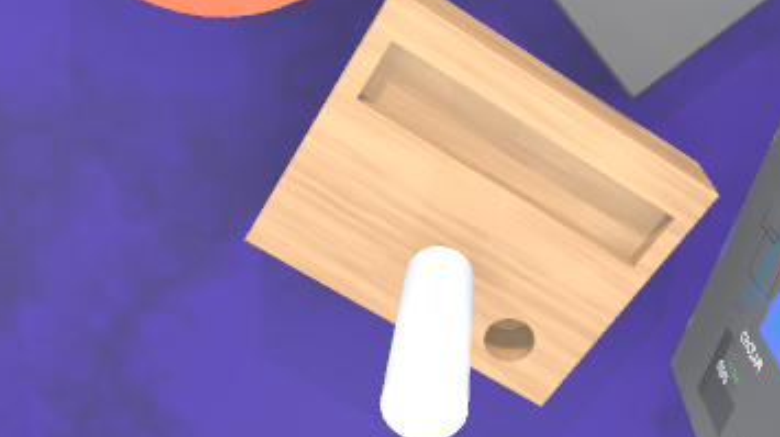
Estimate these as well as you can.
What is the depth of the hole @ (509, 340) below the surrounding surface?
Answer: Approximately 15 mm
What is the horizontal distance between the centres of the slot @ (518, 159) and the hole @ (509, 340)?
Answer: Approximately 46 mm
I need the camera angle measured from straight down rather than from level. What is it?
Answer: Approximately 25°
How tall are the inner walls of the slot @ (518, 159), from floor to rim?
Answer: Approximately 5 mm
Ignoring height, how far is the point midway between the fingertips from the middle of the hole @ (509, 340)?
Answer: Approximately 21 mm
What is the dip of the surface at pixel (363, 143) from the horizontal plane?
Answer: Approximately 0°
